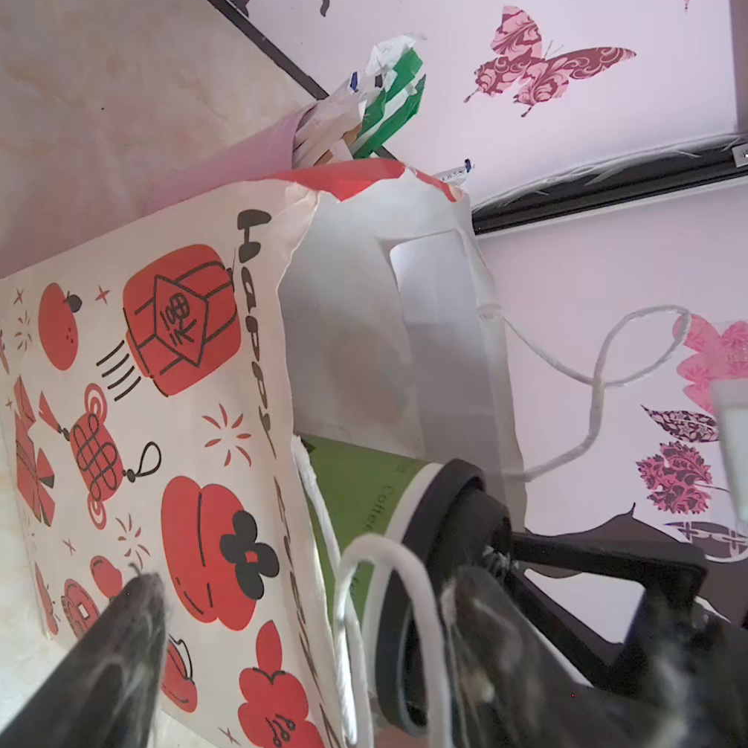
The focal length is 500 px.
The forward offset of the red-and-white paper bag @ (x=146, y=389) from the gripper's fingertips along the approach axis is 10.4 cm.
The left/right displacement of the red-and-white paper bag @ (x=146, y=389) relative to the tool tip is 6.0 cm left.
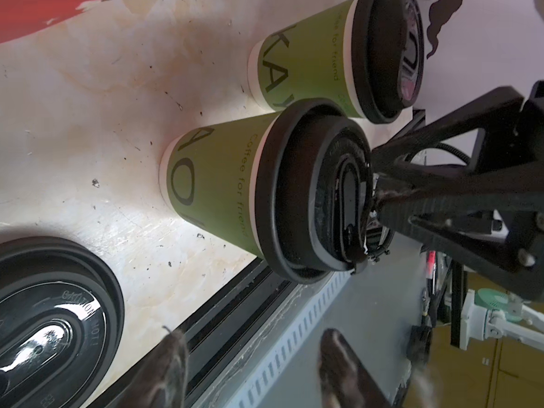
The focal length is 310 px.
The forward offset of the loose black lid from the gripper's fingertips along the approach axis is 2.9 cm.
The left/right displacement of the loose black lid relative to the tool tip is 10.3 cm left.
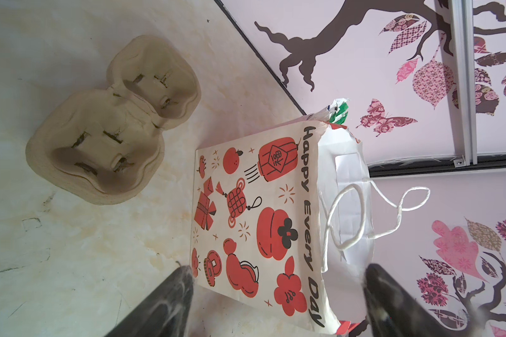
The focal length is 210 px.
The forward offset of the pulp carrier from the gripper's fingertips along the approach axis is 19.1 cm.
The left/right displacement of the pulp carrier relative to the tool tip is 20.1 cm left.
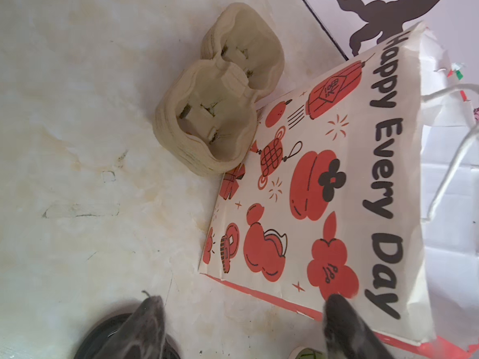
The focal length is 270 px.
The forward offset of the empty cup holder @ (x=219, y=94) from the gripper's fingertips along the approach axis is 26.5 cm.
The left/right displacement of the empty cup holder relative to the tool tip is 2.3 cm left.
